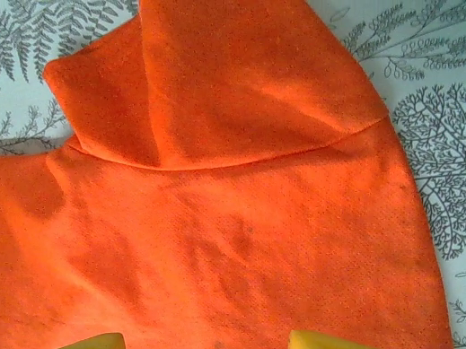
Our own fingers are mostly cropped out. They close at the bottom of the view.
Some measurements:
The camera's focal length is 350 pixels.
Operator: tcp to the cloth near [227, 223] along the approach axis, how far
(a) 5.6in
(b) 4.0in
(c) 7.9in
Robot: (b)
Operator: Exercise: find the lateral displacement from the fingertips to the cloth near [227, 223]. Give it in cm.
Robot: right 1.3cm
